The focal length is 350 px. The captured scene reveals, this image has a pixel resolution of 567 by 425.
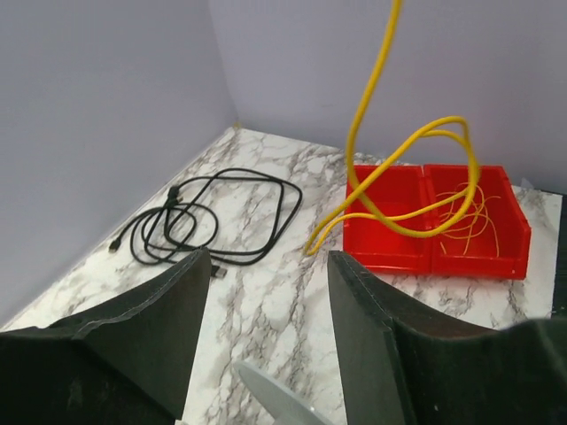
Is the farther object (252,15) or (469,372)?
(252,15)

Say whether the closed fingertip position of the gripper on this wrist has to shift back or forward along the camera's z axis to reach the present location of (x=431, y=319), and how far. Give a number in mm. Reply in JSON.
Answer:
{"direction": "back", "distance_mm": 72}

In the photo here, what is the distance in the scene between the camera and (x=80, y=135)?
0.581 metres

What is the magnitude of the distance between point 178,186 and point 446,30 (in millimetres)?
567

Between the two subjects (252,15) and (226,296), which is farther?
(252,15)

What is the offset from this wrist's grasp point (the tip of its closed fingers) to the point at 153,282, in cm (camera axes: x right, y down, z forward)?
(-3.3, 0.1, -4.6)

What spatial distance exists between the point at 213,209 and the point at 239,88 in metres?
0.348

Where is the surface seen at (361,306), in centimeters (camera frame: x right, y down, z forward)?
(2.0, 2.4, 9.2)

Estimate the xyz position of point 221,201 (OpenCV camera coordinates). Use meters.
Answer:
(-0.128, -0.031, 0.694)

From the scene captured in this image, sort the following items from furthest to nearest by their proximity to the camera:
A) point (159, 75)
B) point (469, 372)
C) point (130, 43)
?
point (159, 75), point (130, 43), point (469, 372)

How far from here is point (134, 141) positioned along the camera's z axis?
0.675 m

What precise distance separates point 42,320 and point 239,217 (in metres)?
0.360

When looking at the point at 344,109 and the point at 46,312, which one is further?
the point at 344,109

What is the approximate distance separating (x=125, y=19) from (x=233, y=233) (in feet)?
1.364

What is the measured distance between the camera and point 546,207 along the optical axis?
1.875ft

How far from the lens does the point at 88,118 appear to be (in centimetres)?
58.5

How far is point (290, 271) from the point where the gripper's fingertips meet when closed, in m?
0.409

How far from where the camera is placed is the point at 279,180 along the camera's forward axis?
0.705 meters

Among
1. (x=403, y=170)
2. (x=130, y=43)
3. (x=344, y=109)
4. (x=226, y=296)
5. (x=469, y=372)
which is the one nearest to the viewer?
(x=469, y=372)

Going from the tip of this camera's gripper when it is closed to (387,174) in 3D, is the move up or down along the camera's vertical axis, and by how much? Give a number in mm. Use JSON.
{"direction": "up", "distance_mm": 89}

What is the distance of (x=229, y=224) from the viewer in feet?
2.118

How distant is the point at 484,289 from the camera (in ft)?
1.590

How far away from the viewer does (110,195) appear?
660 millimetres

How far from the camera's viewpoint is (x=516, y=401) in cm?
3.8

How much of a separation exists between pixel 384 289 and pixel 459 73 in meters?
0.614

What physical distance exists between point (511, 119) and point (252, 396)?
23.74 inches

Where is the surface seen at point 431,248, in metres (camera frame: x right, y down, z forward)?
(0.200, 0.043, 0.475)
